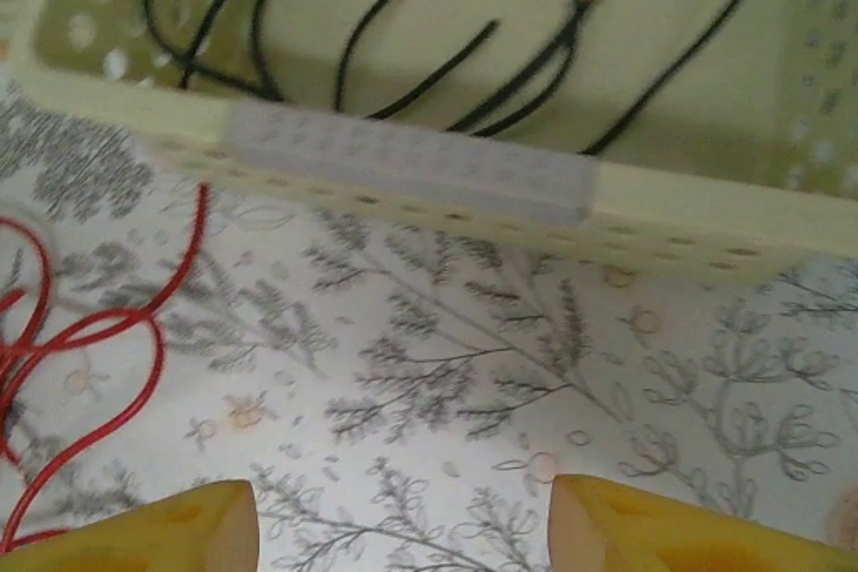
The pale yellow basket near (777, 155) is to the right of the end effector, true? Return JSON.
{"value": true}
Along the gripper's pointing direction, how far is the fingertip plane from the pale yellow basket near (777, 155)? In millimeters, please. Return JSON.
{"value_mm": 124}
